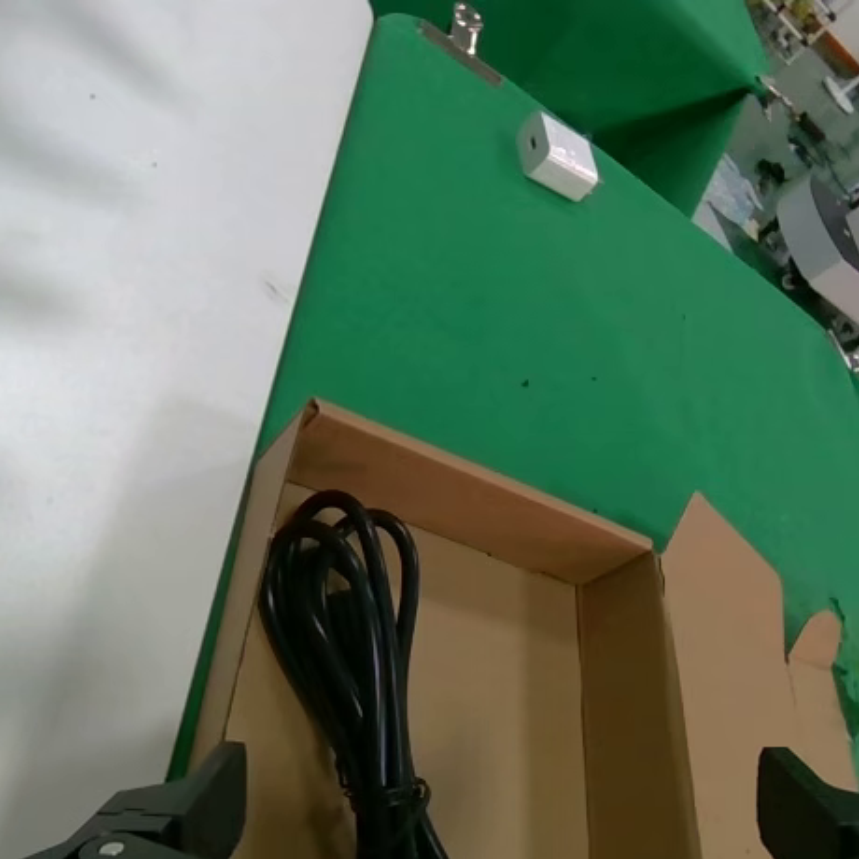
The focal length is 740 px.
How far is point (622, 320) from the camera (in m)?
0.519
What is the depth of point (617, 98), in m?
1.059
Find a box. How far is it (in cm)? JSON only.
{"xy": [602, 682], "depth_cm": 32.2}
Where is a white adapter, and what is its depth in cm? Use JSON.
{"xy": [557, 157], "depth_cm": 51.5}
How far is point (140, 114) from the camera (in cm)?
33.7
